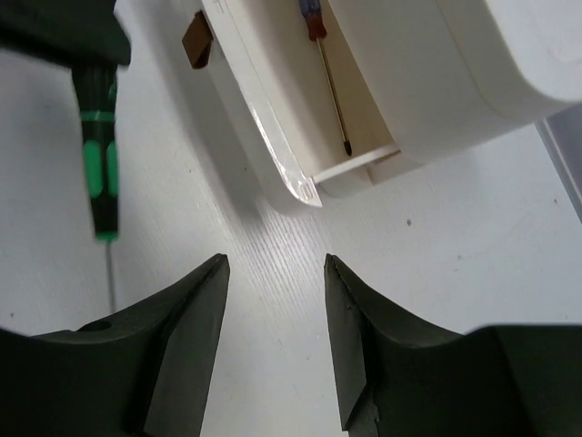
Input: At what distance from the camera does the precision screwdriver located at 98,159 appear?
Output: about 142 mm
Input: At what distance from the camera does point 234,336 appear?
Output: about 343 mm
Input: At what distance from the camera does the red-blue screwdriver located at 329,86 appear?
Output: about 288 mm
Input: At what distance from the camera does point 326,86 appear?
Output: about 290 mm
Input: At what distance from the camera does point 282,303 appear?
Output: about 355 mm
Input: At what distance from the camera does point 196,423 appear?
Output: about 103 mm
